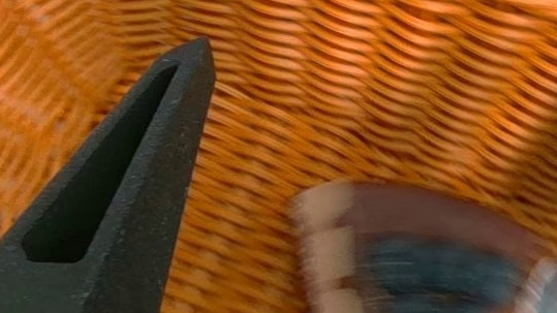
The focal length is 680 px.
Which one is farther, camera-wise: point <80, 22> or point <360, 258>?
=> point <80, 22>
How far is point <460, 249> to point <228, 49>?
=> ~10.8 cm
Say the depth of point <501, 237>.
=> ~18.8 cm
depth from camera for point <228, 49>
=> ~23.9 cm
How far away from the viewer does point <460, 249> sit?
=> ~18.5 cm
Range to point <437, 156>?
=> ~24.5 cm
